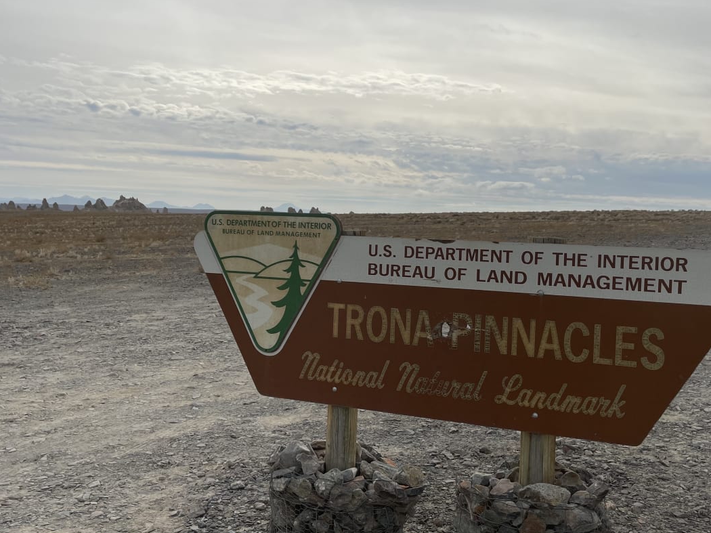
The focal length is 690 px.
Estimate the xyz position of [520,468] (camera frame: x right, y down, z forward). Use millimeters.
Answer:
(822, 1008, 3450)

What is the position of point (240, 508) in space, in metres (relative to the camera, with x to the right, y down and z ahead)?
(-0.80, 1.67, 4.78)

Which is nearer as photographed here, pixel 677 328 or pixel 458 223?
pixel 677 328

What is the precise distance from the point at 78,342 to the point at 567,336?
859cm

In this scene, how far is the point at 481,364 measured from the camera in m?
3.45

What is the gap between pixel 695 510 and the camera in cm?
461

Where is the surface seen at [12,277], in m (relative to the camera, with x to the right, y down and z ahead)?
(-9.03, 0.28, 18.07)

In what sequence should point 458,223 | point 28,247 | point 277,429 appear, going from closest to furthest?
point 277,429
point 28,247
point 458,223

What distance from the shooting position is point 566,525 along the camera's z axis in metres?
3.15

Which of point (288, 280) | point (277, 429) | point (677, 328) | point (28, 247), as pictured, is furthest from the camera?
point (28, 247)

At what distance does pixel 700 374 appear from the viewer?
25.9ft

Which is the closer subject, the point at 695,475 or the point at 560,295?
the point at 560,295

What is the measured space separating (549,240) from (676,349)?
76 centimetres

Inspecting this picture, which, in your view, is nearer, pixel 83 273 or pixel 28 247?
pixel 83 273

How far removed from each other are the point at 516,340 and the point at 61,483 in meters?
3.74

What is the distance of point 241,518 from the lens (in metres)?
4.65

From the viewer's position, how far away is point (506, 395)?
3397 mm

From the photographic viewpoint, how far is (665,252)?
3.06 metres

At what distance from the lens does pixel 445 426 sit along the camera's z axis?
20.9ft

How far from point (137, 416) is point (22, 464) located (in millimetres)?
1298

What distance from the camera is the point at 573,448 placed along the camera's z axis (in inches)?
227

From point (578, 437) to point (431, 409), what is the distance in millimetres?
746

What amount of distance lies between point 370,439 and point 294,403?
131cm
